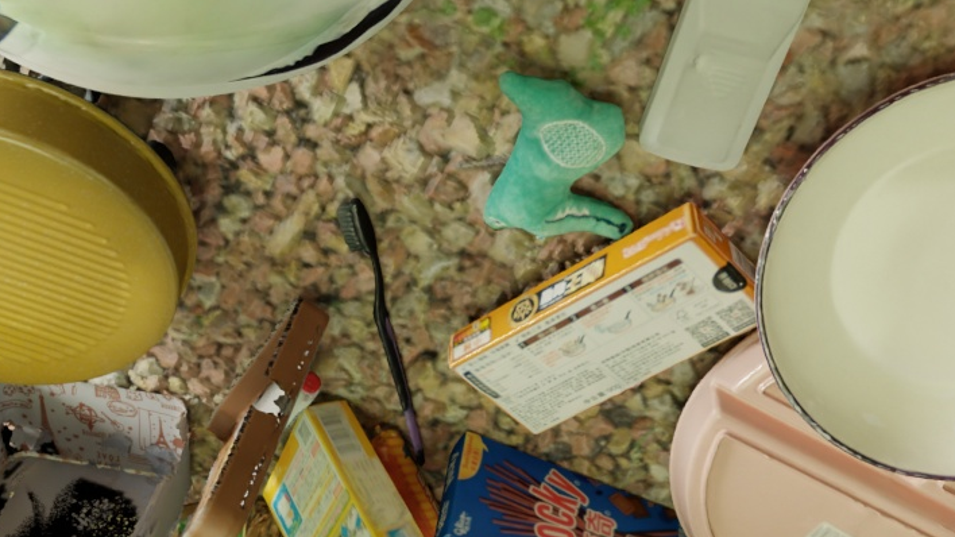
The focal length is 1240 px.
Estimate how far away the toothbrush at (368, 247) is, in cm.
68.6
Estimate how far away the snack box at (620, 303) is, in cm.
63.6
